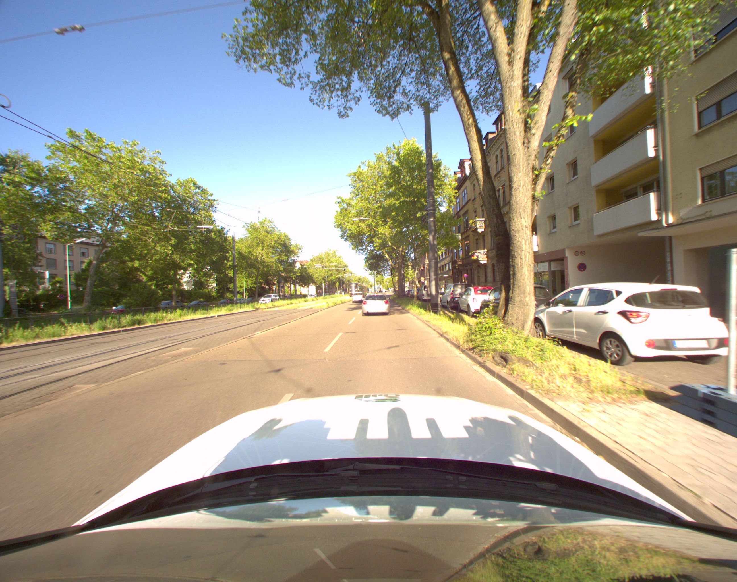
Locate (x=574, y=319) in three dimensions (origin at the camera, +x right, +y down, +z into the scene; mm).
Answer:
(4428, 651, 6091)

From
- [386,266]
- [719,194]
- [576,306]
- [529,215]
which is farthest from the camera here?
[386,266]

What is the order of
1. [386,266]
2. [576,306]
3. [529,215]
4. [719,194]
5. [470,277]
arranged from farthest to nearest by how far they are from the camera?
[386,266]
[470,277]
[719,194]
[576,306]
[529,215]

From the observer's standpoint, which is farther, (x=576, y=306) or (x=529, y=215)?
(x=576, y=306)

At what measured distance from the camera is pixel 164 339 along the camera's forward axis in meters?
9.91

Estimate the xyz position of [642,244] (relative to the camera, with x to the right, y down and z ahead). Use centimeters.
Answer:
(1753, -289, 1797)

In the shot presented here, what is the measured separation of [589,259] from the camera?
1823cm

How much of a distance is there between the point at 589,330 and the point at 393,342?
464 cm

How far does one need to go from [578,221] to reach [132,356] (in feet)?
74.3

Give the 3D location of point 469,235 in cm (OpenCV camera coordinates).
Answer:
(1349, -749, 3887)

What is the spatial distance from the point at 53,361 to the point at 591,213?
23.5 metres

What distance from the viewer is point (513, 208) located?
5559 mm

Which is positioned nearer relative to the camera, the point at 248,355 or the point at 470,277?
the point at 248,355

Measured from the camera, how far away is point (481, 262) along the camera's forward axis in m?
34.0

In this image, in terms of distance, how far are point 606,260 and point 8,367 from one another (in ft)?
88.4

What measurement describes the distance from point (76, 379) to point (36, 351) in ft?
19.7

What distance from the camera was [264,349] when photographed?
7694 mm

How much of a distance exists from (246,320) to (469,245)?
31908 millimetres

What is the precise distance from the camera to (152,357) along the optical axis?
23.2 feet

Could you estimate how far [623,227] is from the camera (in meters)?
13.8

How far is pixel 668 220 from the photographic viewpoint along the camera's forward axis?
38.5ft

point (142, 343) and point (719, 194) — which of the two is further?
point (719, 194)

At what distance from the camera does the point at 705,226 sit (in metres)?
9.99
